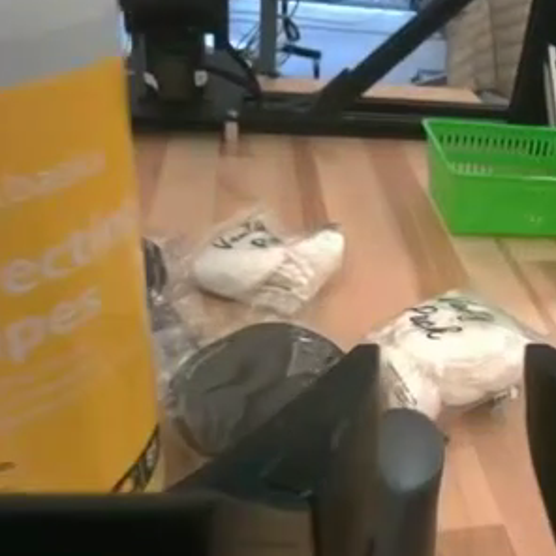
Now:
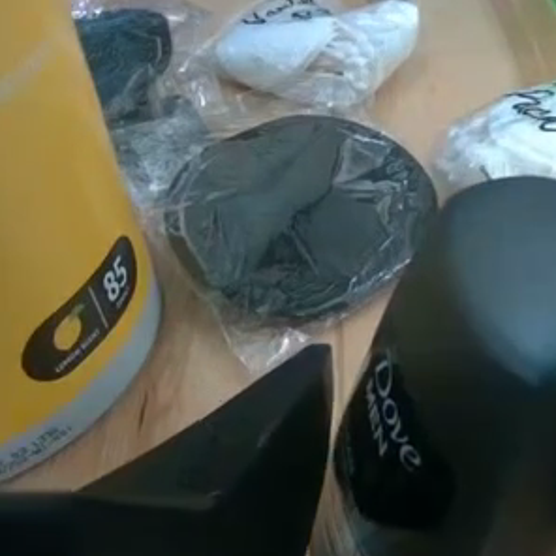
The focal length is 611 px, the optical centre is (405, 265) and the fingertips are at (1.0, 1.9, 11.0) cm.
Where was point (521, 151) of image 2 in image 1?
[415, 352]
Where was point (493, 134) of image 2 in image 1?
[397, 339]
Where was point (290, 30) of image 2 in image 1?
[250, 256]
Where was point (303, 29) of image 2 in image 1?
[260, 255]
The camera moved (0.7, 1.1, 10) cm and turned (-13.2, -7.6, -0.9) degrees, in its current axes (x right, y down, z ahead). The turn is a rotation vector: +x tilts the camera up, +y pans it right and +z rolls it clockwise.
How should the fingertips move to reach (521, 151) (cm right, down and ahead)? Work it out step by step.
Match in image 1: (415, 352)
Lens distortion: small
With the camera's turn undone = (415, 352) rotated by (13.2, 7.6, 0.9) degrees = (497, 211)
Parallax in y = 211 - 151 = 60 px
Pixels from centre = 211 - 265 = -54 px
Depth = (focal length * move down - pixels from centre * move ahead) / parallax = (611 * 1.1 - (-54) * 10) / 60 = (672.1 - (-540)) / 60 = 1212.1 / 60 = 20.2 cm
Right of the camera = (x - centre x) * depth / focal length = (521 - 405) * 20.2 / 611 = 3.8 cm
Down from the camera = (y - centre y) * depth / focal length = (151 - 265) * 20.2 / 611 = -3.8 cm
From the fingertips = (right, down, depth) - fingertips = (3.8, -3.8, 20.2) - (1.0, 1.9, 11.0) = (2.8, -5.7, 9.2) cm
Is that point where the fingertips would close? no
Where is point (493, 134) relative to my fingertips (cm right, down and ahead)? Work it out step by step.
Match in image 1: (397, 339)
Lens distortion: small
With the camera's turn undone = (397, 339) rotated by (13.2, 7.6, 0.9) degrees = (479, 198)
Parallax in y = 198 - 134 = 64 px
Pixels from centre = 198 - 265 = -67 px
Depth = (focal length * move down - pixels from centre * move ahead) / parallax = (611 * 1.1 - (-67) * 10) / 64 = (672.1 - (-670)) / 64 = 1342.1 / 64 = 21.0 cm
Right of the camera = (x - centre x) * depth / focal length = (493 - 405) * 21.0 / 611 = 3.0 cm
Down from the camera = (y - centre y) * depth / focal length = (134 - 265) * 21.0 / 611 = -4.5 cm
From the fingertips = (right, down, depth) - fingertips = (3.0, -4.5, 21.0) - (1.0, 1.9, 11.0) = (2.0, -6.4, 10.0) cm
Is that point where the fingertips would close? no
